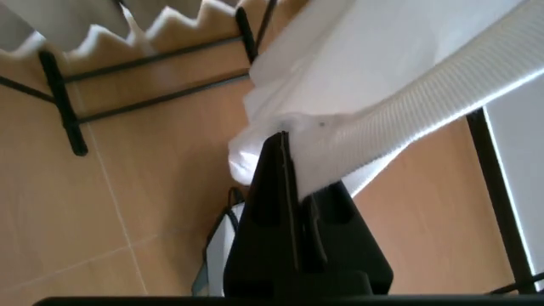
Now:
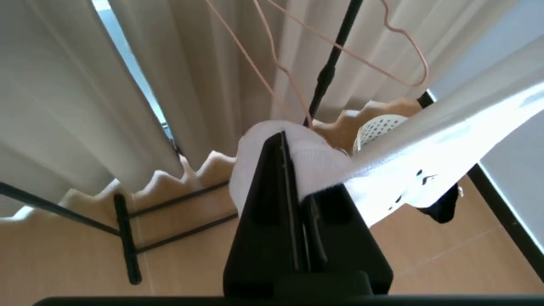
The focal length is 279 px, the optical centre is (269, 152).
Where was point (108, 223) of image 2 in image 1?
[36, 87]
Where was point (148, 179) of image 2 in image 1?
[83, 36]
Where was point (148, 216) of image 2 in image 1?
[88, 82]
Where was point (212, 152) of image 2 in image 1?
[166, 9]
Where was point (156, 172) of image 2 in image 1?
[93, 27]
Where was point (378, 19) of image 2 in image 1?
out of view
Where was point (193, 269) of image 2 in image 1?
[147, 143]
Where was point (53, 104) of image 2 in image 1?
out of view
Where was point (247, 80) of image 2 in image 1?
out of view
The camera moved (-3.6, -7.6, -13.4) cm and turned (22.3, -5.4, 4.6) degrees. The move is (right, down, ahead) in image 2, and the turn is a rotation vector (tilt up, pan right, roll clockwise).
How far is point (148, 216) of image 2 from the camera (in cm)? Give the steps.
In image 1: (88, 82)
Lens distortion: small
Corrected for the turn = (88, 82) rotated by (-22.3, 5.4, -4.6) degrees = (125, 206)
Shift in x = 125 - 148 = -23 px
Pixels from centre = 125 - 269 = -144 px
Depth = (focal length × move right - pixels from centre × move ahead) / shift = (279 × (-3.6) - (-144) × (-13.4)) / (-23) = (-1004.4 - 1929.6) / (-23) = -2934 / (-23) = 127.6 cm
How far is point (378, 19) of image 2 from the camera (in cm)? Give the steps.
In image 1: out of view, so can't triangulate
Depth ≈ 90.8 cm
